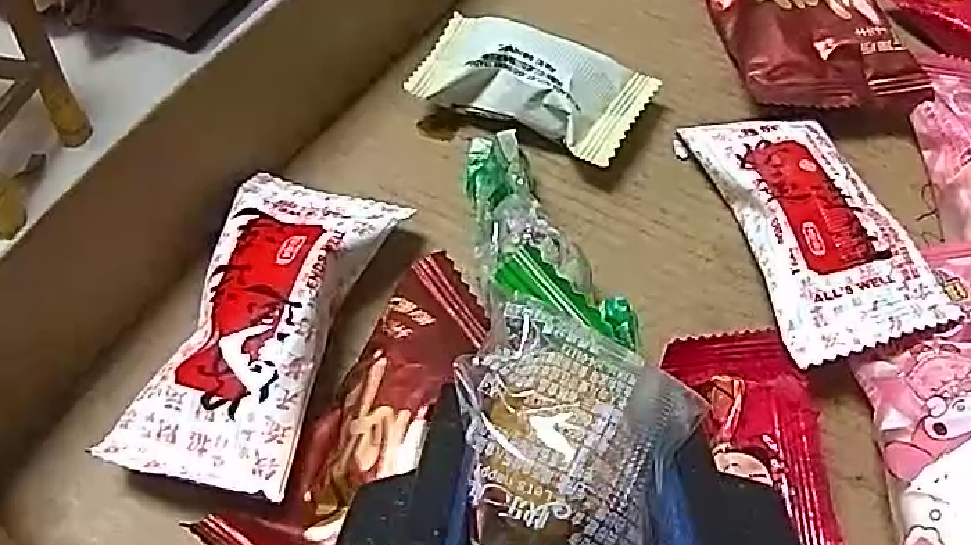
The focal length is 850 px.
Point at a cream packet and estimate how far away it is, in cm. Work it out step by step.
Location: (530, 88)
Edge pixels: (428, 54), (638, 120)
Size in the image = √((638 − 428)² + (120 − 54)²) = 220 px
Real size ≈ 5.5 cm
Distance = focal length × real size / size in the image = 850 × 5.5 / 220 = 21.2 cm
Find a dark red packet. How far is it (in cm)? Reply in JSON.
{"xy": [801, 18], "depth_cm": 22.0}
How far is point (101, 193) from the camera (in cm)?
14.9
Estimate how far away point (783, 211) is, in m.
0.178
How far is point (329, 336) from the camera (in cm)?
16.4
